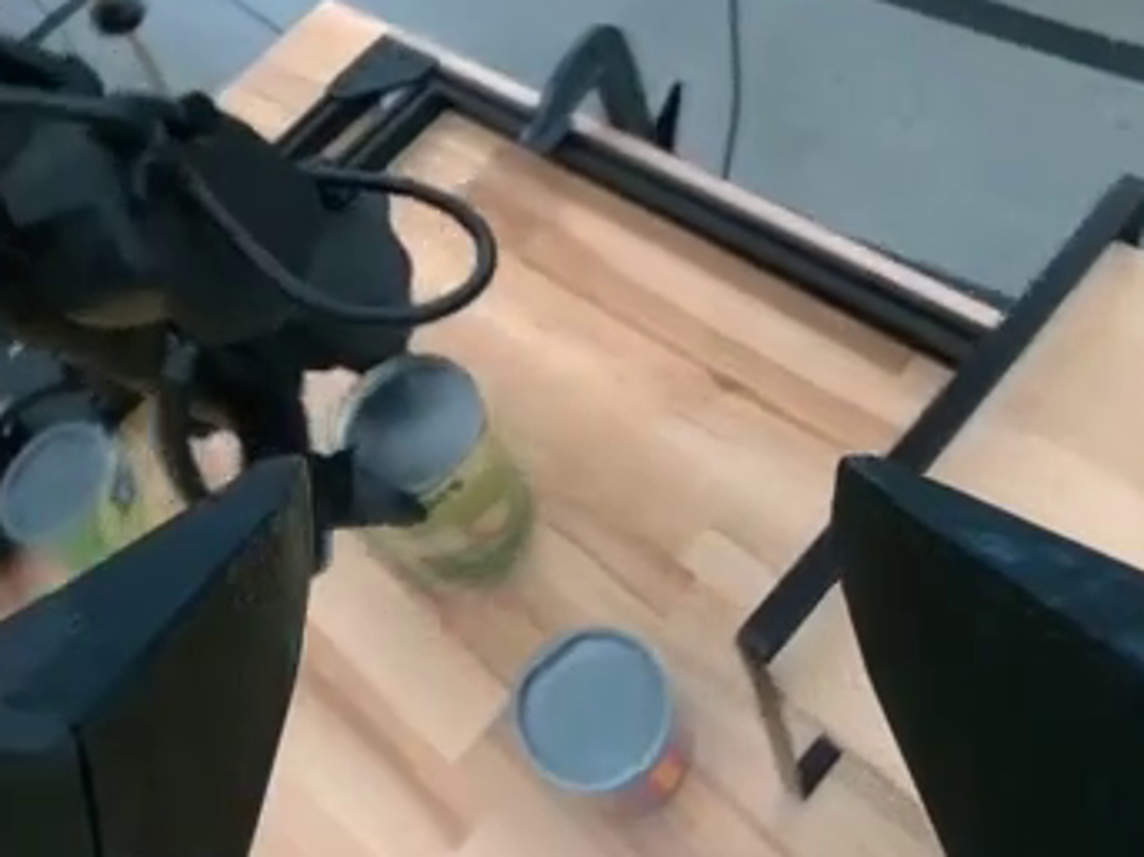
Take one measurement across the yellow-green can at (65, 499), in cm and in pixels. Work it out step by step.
Real span ≈ 6.7 cm
Edge pixels: (11, 535), (128, 458)
Span in pixels = √((128 − 11)² + (535 − 458)²) = 140 px
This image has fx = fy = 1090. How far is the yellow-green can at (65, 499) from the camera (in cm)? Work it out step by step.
Distance from the camera = focal length × real span / span in pixels = 1090 × 6.7 / 140 = 52.2 cm
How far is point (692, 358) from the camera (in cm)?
57.6
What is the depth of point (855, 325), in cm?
55.7
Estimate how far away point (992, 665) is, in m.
0.080
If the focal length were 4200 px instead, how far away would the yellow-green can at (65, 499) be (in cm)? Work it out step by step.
Distance from the camera = focal length × real span / span in pixels = 4200 × 6.7 / 140 = 201.0 cm
